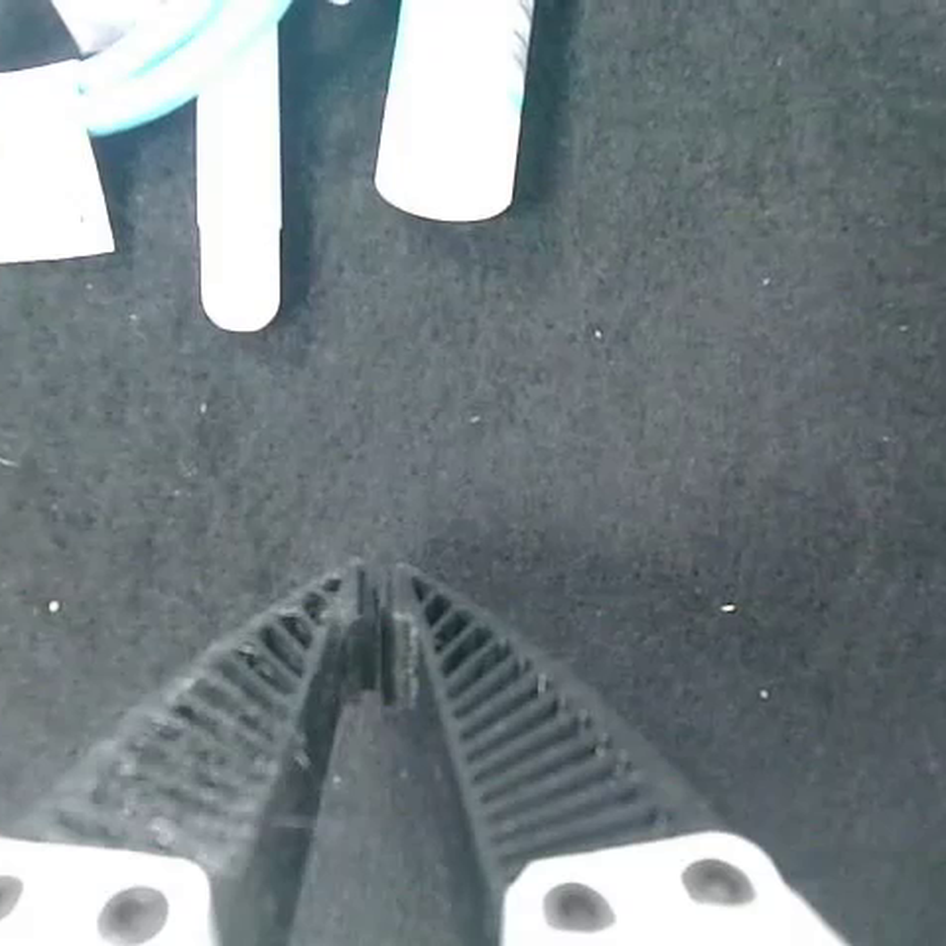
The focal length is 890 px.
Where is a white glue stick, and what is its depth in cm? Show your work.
Pixel: (448, 119)
Edges: (386, 100), (521, 114)
Size in pixels = √((521 - 386)² + (114 - 100)²) = 136 px
Real size ≈ 2.2 cm
Depth = focal length × real size / size in pixels = 890 × 2.2 / 136 = 14.4 cm
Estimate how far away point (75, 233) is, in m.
0.157
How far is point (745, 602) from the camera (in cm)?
15.3
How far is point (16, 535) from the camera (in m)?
0.162
